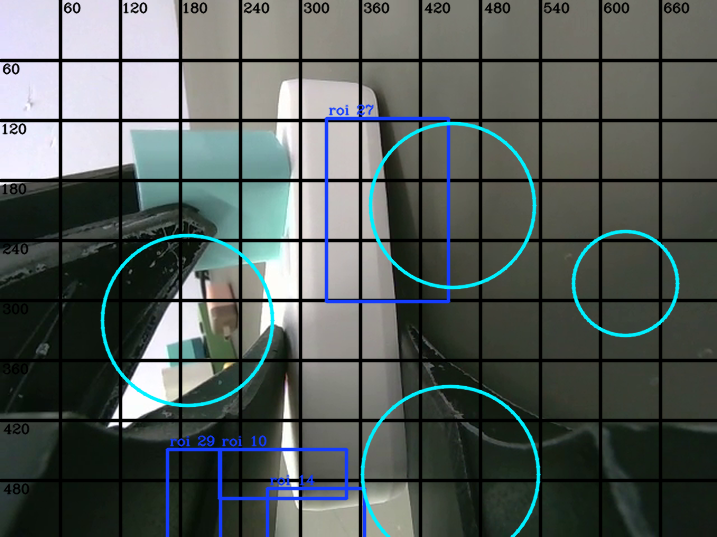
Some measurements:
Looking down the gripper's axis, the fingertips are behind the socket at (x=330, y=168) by 31 millimetres.
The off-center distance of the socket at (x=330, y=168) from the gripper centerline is 5 millimetres to the left.
